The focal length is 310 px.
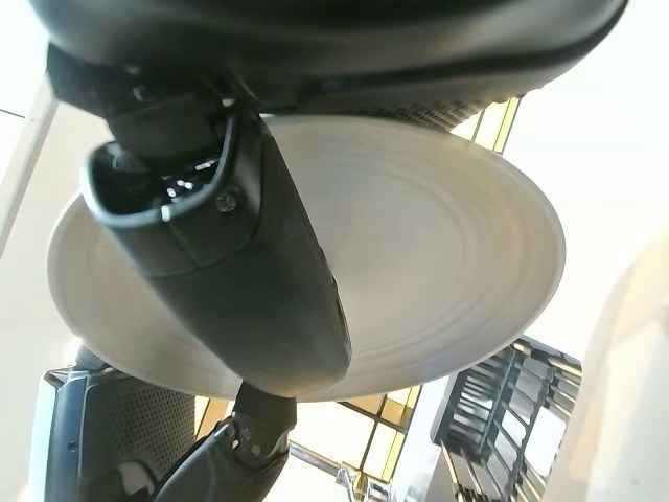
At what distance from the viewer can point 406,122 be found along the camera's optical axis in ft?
0.244

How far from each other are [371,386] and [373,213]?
4.79 inches

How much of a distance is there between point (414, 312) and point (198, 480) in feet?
0.435

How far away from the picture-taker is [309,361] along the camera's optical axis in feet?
0.265

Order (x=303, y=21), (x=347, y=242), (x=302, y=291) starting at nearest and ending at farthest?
(x=303, y=21)
(x=302, y=291)
(x=347, y=242)

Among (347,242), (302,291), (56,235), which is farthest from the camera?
(347,242)

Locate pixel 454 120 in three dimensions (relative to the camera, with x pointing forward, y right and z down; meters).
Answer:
(0.072, 0.027, -0.032)

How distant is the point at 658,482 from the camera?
0.151 metres

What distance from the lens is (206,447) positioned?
0.492 ft

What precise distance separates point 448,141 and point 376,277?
8.3 centimetres

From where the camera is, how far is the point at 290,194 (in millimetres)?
64

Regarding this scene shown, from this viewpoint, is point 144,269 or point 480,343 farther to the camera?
point 480,343

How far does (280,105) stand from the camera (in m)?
0.060

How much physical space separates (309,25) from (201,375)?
158 millimetres

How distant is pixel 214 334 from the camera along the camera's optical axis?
0.070 m

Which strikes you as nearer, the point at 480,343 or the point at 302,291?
the point at 302,291

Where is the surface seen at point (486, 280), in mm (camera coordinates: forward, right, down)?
(148, 71, 9)

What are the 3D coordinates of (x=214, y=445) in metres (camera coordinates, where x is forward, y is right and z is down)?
(0.148, -0.056, 0.086)

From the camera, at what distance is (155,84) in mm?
51

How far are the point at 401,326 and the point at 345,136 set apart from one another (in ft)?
0.409

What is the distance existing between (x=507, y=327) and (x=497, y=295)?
0.019m

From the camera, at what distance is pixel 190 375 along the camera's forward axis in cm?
15.6

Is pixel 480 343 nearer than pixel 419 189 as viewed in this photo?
No
